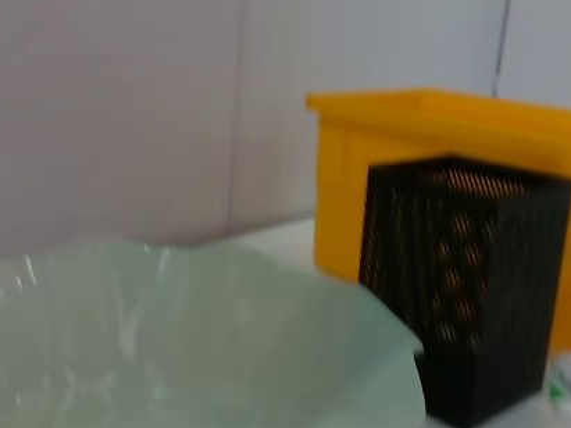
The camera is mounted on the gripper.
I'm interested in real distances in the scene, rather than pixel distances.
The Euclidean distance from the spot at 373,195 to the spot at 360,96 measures 207 millimeters.
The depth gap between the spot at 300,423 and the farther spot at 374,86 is 421 millimeters.
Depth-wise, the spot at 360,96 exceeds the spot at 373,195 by 193 millimeters.
